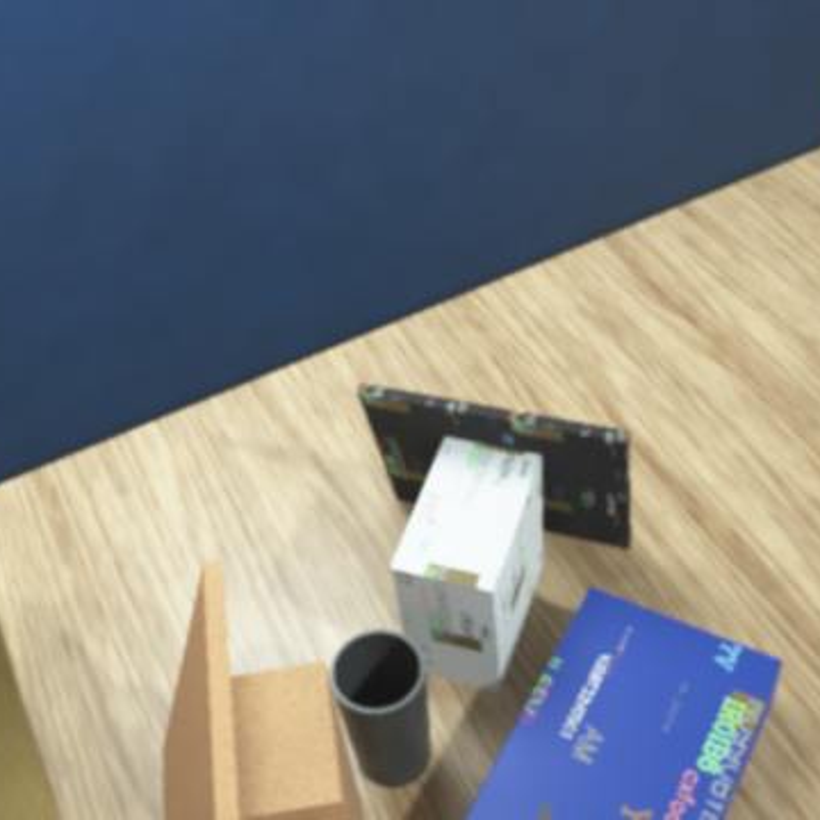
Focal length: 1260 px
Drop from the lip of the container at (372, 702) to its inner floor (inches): 3 inches
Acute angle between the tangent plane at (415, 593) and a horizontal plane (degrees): 90 deg
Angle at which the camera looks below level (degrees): 47 deg
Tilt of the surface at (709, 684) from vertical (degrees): 90 deg
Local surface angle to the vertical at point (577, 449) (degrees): 13 deg
